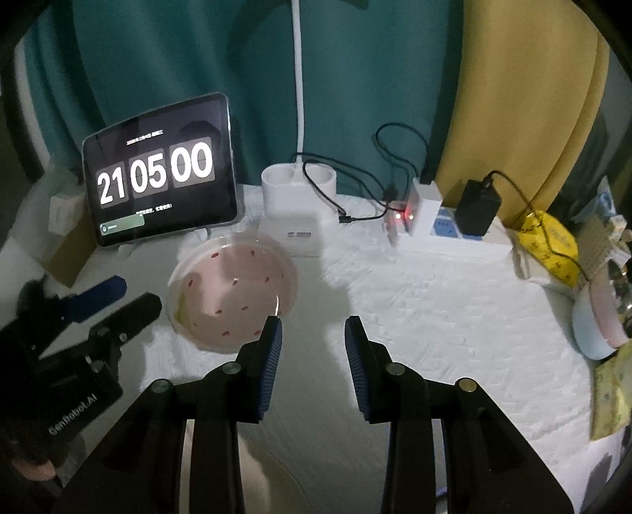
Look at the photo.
1. i need the depth for pixel (201, 171)
The depth is 0.276 m.
2. i need the depth for pixel (441, 88)
The depth is 0.217 m.
3. i need the depth for pixel (270, 222)
The depth is 0.310 m.
